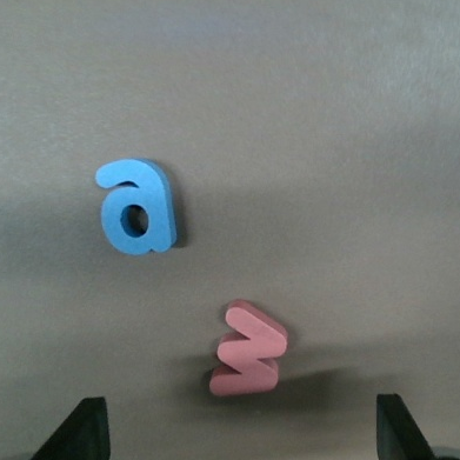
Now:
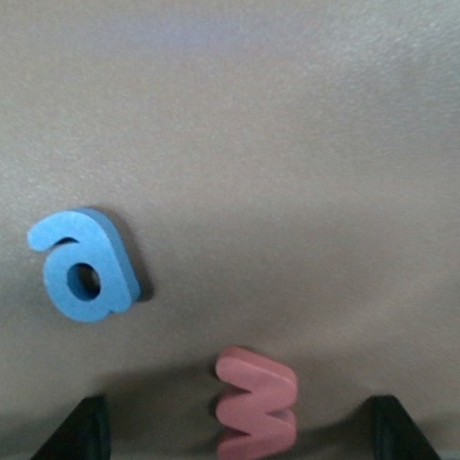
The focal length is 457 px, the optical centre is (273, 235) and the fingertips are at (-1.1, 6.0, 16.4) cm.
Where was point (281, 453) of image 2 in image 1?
[263, 392]
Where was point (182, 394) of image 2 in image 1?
[192, 329]
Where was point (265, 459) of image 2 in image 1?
[250, 394]
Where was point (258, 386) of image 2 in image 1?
[256, 335]
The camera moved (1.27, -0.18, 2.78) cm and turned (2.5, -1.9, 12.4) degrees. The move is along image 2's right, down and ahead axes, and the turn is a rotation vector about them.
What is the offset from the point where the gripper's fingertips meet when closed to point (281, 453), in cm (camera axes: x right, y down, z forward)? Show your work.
Match in image 1: (263, 392)
Lens distortion: small
Without the rotation = (263, 392) rotated by (-2.5, 1.9, -12.4) degrees = (315, 411)
Shift in y = 411 - 453 = -42 px
Pixels from centre = 411 - 235 = 176 px
Depth = (focal length * move down - pixels from centre * move ahead) / shift = (457 * (-0.18) - 176 * 2.78) / (-42) = (-82.26 - 489.28) / (-42) = -571.54 / (-42) = 13.6 cm
Right of the camera = (x - centre x) * depth / focal length = (281 - 273) * 13.6 / 457 = 0.2 cm
Down from the camera = (y - centre y) * depth / focal length = (453 - 235) * 13.6 / 457 = 6.5 cm
Offset = (right, down, depth) - fingertips = (0.2, 6.5, 13.6) - (-1.1, 6.0, 16.4) = (1.3, 0.5, -2.8) cm
Between the fingers? maybe
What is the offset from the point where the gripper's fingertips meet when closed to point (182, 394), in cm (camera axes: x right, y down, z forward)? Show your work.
Match in image 1: (192, 329)
Lens distortion: small
Without the rotation = (192, 329) rotated by (-2.5, 1.9, -12.4) degrees = (231, 363)
Shift in x = 231 - 182 = 49 px
Pixels from centre = 231 - 273 = -42 px
Depth = (focal length * move right - pixels from centre * move ahead) / shift = (457 * 1.27 - (-42) * 2.78) / 49 = (580.39 - (-116.76)) / 49 = 697.15 / 49 = 14.2 cm
Right of the camera = (x - centre x) * depth / focal length = (182 - 273) * 14.2 / 457 = -2.8 cm
Down from the camera = (y - centre y) * depth / focal length = (394 - 235) * 14.2 / 457 = 4.9 cm
Offset = (right, down, depth) - fingertips = (-2.8, 4.9, 14.2) - (-1.1, 6.0, 16.4) = (-1.7, -1.1, -2.2) cm
Between the fingers? maybe
